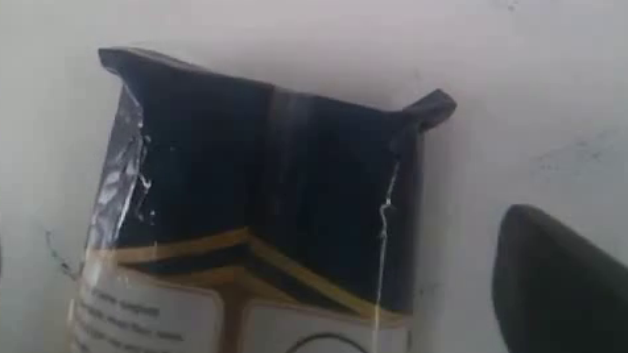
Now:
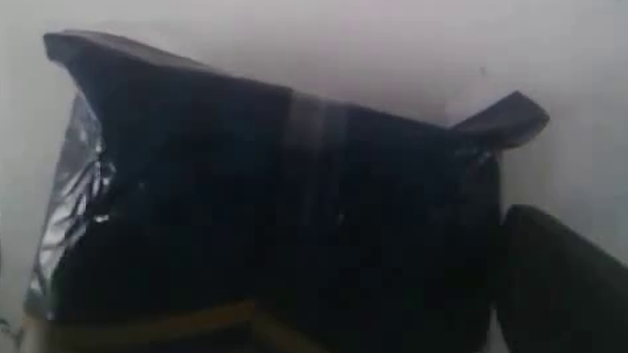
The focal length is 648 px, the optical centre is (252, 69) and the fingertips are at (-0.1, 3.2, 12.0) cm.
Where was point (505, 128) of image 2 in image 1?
[423, 111]
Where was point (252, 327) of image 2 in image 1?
[249, 246]
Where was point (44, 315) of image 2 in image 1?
[104, 244]
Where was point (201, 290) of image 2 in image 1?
[211, 222]
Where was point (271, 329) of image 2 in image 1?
[258, 245]
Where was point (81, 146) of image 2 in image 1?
[126, 127]
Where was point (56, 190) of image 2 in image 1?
[108, 159]
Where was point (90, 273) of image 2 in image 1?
[136, 213]
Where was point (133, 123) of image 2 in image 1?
[165, 109]
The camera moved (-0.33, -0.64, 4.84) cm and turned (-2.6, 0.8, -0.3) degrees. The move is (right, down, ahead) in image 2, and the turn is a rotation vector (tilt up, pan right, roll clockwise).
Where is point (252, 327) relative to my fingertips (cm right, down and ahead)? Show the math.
Same point in image 1: (249, 246)
Lens distortion: small
With the camera's turn undone = (249, 246) rotated by (2.6, -0.8, 0.3) degrees = (239, 215)
Parallax in y = 215 − 327 = -112 px
Pixels from centre = 215 − 69 = 146 px
Depth = (focal length × move down − pixels from centre × move ahead) / parallax = (648 × (-0.64) − 146 × 4.84) / (-112) = (-414.72 − 706.64) / (-112) = -1121.36 / (-112) = 10.0 cm
Right of the camera = (x − centre x) × depth / focal length = (252 − 252) × 10.0 / 648 = 0.0 cm
Down from the camera = (y − centre y) × depth / focal length = (327 − 69) × 10.0 / 648 = 4.0 cm
Offset = (right, down, depth) − fingertips = (0.0, 4.0, 10.0) − (-0.1, 3.2, 12.0) = (0.1, 0.8, -2.0) cm
Between the fingers? yes
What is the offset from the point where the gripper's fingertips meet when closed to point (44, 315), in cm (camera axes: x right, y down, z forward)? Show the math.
Same point in image 1: (104, 244)
Lens distortion: small
With the camera's turn undone = (104, 244) rotated by (2.6, -0.8, 0.3) degrees = (95, 213)
Parallax in y = 213 − 315 = -102 px
Pixels from centre = 213 − 69 = 144 px
Depth = (focal length × move down − pixels from centre × move ahead) / parallax = (648 × (-0.64) − 144 × 4.84) / (-102) = (-414.72 − 696.96) / (-102) = -1111.68 / (-102) = 10.9 cm
Right of the camera = (x − centre x) × depth / focal length = (44 − 252) × 10.9 / 648 = -3.5 cm
Down from the camera = (y − centre y) × depth / focal length = (315 − 69) × 10.9 / 648 = 4.1 cm
Offset = (right, down, depth) − fingertips = (-3.5, 4.1, 10.9) − (-0.1, 3.2, 12.0) = (-3.4, 0.9, -1.1) cm
Between the fingers? maybe
